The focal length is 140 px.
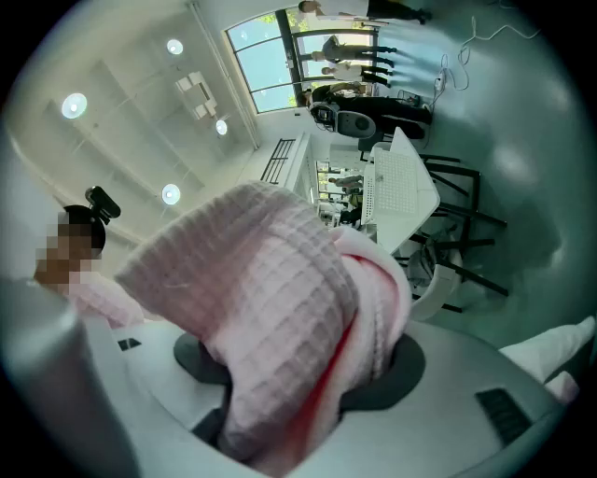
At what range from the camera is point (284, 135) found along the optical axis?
5.26 meters

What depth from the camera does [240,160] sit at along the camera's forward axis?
5.41m

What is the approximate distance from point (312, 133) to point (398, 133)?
5.44 meters

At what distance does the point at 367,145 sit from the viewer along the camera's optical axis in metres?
2.07

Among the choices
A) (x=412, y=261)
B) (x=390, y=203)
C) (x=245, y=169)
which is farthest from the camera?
(x=245, y=169)

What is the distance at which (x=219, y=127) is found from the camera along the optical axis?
390.6 cm

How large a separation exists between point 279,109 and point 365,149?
4356 millimetres

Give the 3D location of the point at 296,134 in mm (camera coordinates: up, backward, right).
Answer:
(4266, -5119, -49)

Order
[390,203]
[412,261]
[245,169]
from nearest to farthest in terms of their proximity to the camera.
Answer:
[390,203] → [412,261] → [245,169]

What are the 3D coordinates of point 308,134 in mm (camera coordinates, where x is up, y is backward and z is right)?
(4164, -4988, 447)

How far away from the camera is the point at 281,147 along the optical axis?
17.441 feet

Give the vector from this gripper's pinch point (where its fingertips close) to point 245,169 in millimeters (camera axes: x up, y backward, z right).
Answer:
(2886, -5271, -2162)

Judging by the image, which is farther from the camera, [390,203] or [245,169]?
[245,169]

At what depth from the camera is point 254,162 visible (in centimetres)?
540.4

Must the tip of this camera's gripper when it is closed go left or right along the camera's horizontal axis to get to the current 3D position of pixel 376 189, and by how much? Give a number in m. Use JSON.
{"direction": "right", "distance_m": 0.376}

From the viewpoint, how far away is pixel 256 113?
450.0cm

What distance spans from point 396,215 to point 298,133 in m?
6.14

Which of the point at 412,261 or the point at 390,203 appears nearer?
the point at 390,203

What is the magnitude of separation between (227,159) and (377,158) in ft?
21.84

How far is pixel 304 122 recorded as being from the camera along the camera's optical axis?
4.56 meters

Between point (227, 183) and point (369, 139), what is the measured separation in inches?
200.01

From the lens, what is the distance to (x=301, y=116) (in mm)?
4326

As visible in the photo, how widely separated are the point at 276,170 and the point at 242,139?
8.318 ft

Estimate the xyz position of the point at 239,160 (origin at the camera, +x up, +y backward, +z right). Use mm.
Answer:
(3332, -5400, -2524)

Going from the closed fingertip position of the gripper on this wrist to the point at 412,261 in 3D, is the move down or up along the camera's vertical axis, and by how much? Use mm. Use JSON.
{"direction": "down", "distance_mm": 130}

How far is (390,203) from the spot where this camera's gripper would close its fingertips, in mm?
667
